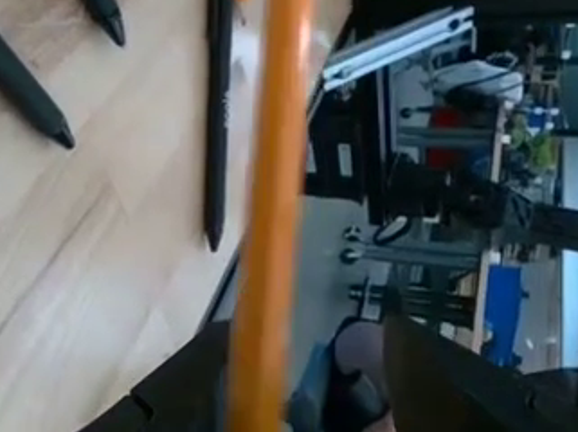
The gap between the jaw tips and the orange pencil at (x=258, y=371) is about 0.030m.
